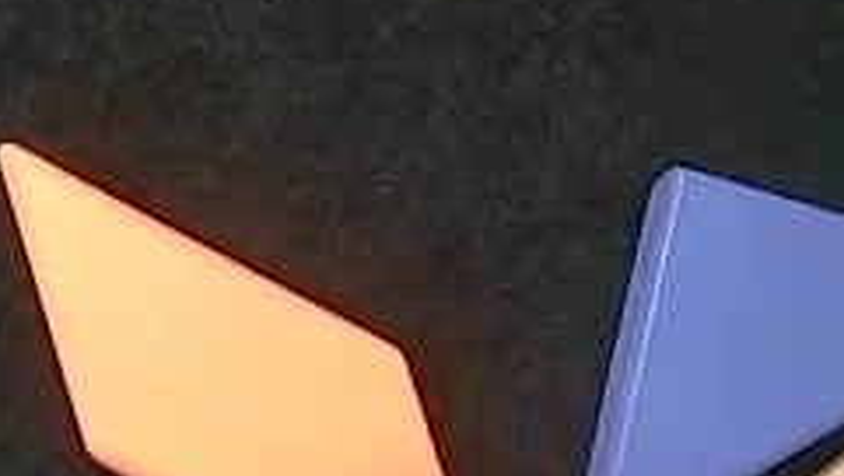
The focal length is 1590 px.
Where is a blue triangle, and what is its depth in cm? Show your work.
Position in the image: (779, 316)
Endpoints: (670, 174), (824, 436)
Size in the image = √((824 − 670)² + (436 − 174)²) = 304 px
Real size ≈ 3.3 cm
Distance = focal length × real size / size in the image = 1590 × 3.3 / 304 = 17.3 cm
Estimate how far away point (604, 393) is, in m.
0.178
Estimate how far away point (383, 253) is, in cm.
17.9
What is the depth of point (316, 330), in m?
0.174
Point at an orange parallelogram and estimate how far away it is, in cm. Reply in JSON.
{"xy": [225, 393], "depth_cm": 17.2}
